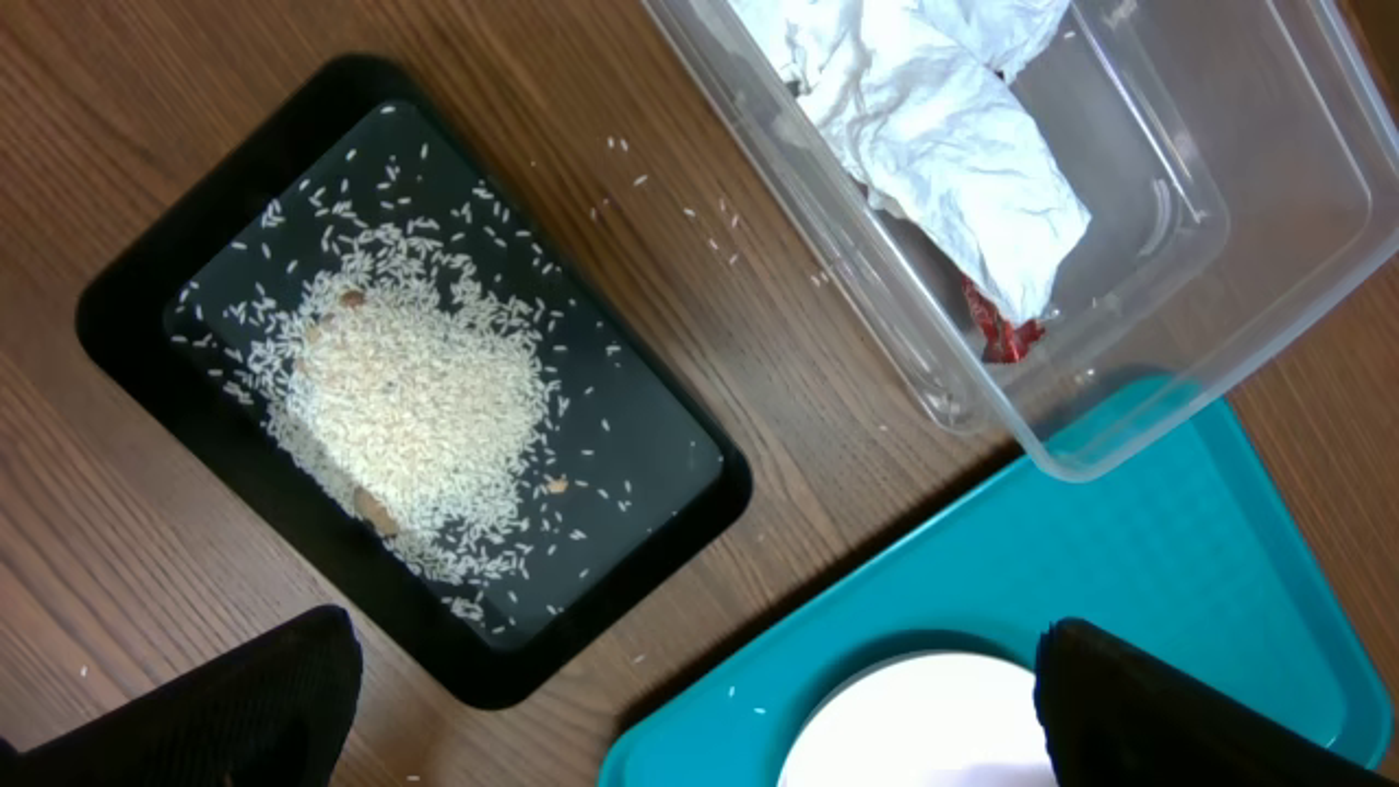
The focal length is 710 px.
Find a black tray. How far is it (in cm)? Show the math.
Location: (663, 447)
Opposite edges: (211, 175), (620, 616)
Apparent size = √((620 − 211)² + (616 − 175)²) = 601 px
Actual size ≈ 28.4 cm
Depth = focal length × actual size / apparent size = 710 × 28.4 / 601 = 33.6 cm
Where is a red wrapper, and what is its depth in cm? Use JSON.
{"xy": [1013, 339], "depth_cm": 33.0}
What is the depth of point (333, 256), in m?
0.34
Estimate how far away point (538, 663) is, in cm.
37.6
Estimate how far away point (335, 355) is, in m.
0.35
